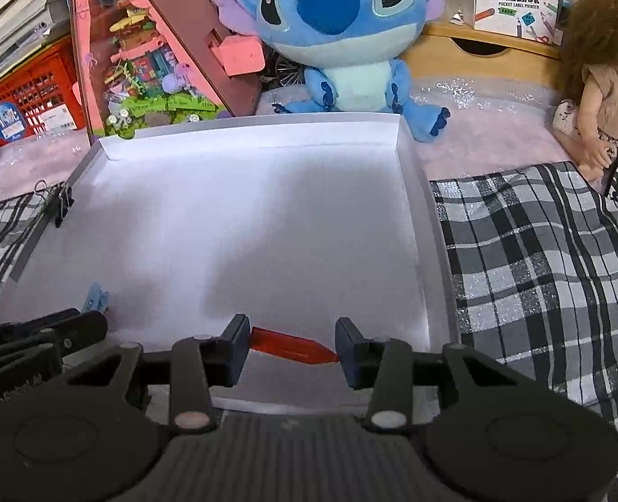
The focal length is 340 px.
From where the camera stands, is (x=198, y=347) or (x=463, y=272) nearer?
(x=198, y=347)

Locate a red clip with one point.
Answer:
(291, 346)

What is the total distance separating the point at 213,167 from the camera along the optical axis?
27.2cm

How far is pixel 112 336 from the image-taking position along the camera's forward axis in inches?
7.32

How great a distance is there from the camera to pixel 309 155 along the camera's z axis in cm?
27.1

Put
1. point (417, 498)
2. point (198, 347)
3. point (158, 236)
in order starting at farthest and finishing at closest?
point (158, 236) > point (198, 347) > point (417, 498)

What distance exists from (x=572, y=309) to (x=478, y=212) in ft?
0.329

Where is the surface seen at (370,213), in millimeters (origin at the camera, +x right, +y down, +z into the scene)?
(43, -26, 232)

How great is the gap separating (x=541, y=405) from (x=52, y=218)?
1.092 feet

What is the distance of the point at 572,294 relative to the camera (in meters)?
0.169

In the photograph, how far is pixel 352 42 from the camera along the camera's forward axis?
22.2 cm

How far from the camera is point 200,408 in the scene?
60mm

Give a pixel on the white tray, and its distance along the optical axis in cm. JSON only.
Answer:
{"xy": [427, 244], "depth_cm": 19.4}

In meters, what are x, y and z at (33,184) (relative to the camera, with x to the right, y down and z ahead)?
(-0.332, -0.079, 0.303)

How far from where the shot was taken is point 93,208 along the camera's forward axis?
0.257 meters

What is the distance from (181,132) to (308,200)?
139 millimetres

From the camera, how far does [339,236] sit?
0.222 m

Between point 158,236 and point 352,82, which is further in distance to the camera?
point 352,82

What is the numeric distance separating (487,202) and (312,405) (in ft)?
0.622
